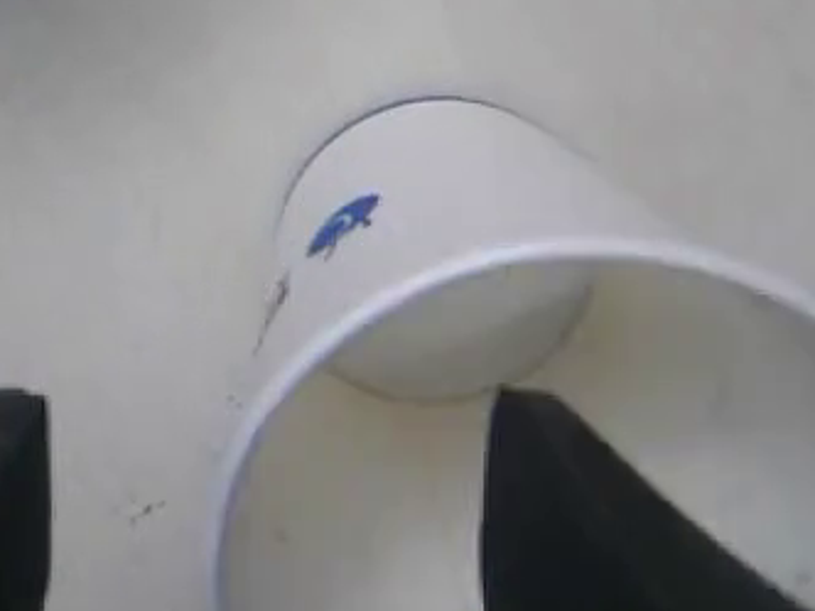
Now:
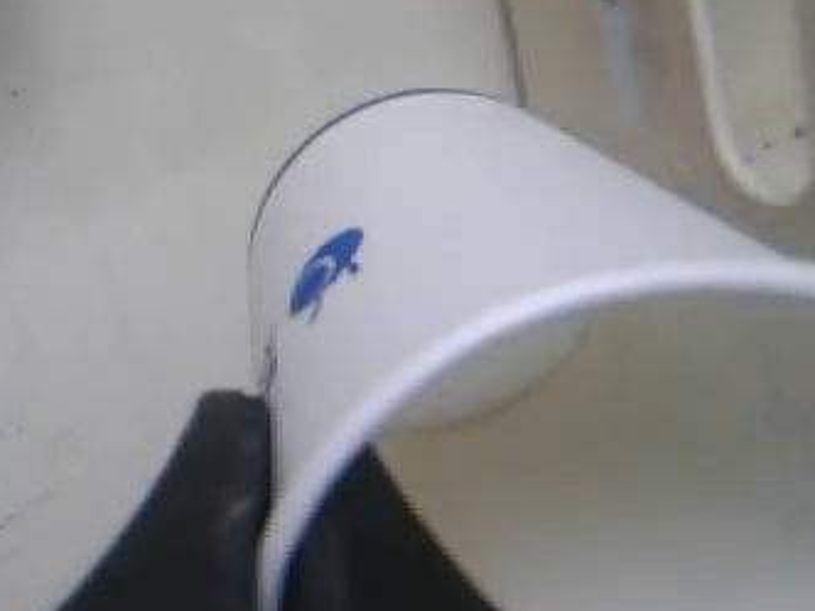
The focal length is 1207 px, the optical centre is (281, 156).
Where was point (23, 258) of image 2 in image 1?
[260, 186]
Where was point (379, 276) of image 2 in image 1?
moved
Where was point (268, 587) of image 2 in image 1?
on the gripper
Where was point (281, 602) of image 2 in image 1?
on the gripper
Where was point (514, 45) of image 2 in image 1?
out of view
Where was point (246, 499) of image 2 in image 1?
on the gripper
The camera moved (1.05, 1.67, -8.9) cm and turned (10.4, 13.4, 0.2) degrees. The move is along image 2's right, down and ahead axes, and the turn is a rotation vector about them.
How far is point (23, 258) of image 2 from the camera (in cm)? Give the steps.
In image 1: (260, 186)
Lens distortion: small
Corrected for the turn = (260, 186) rotated by (-10.4, -13.4, -0.2) degrees = (-33, 415)
Parallax in y = 415 - 258 = 157 px
Pixels from centre = 415 - 156 = 259 px
Depth = (focal length × move down - pixels from centre × move ahead) / parallax = (1207 × 1.67 - 259 × (-8.9)) / 157 = (2015.69 - (-2305.1)) / 157 = 4320.79 / 157 = 27.5 cm
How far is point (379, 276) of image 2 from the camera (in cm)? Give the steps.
In image 1: it moved, so can't triangulate
Depth by eye ≈ 11.4 cm
